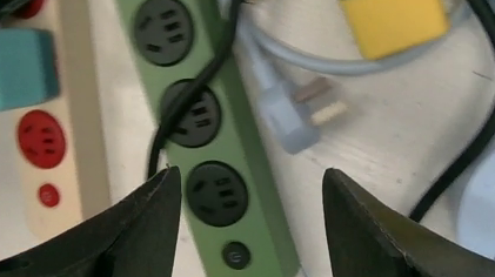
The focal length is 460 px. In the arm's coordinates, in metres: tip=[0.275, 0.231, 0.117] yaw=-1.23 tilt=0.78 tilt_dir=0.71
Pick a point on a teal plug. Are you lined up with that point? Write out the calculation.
Teal plug: at (4, 68)
Where the gripper would land if lowered vertically: (307, 135)
Offset right in the picture ≈ -0.139 m
Offset up in the picture ≈ 0.032 m
Picture right, in the arm's axes = (cos(yaw), sin(yaw)) = (cos(-1.23), sin(-1.23)) = (0.334, -0.942)
Picture up, in the arm's axes = (-sin(yaw), cos(yaw)) = (0.942, 0.334)
Move = offset right × picture right + offset up × picture up = -0.139 × (0.334, -0.942) + 0.032 × (0.942, 0.334) = (-0.016, 0.142) m
Target = tip + move = (0.275, 0.231) + (-0.016, 0.142) = (0.259, 0.373) m
Distance to move = √((-0.016)² + 0.142²) = 0.143 m
Lined up (within 0.02 m)? 0.143 ≥ 0.02, so no
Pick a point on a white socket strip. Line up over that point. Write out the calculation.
White socket strip: at (64, 195)
Where the gripper would land if lowered vertically: (307, 135)
Offset right in the picture ≈ -0.148 m
Offset up in the picture ≈ -0.046 m
Picture right, in the arm's axes = (cos(yaw), sin(yaw)) = (cos(-1.23), sin(-1.23)) = (0.334, -0.942)
Picture up, in the arm's axes = (-sin(yaw), cos(yaw)) = (0.942, 0.334)
Move = offset right × picture right + offset up × picture up = -0.148 × (0.334, -0.942) + (-0.046) × (0.942, 0.334) = (-0.093, 0.124) m
Target = tip + move = (0.275, 0.231) + (-0.093, 0.124) = (0.182, 0.355) m
Distance to move = √((-0.093)² + 0.124²) = 0.155 m
Lined up before moving (within 0.02 m)? 0.155 ≥ 0.02, so no
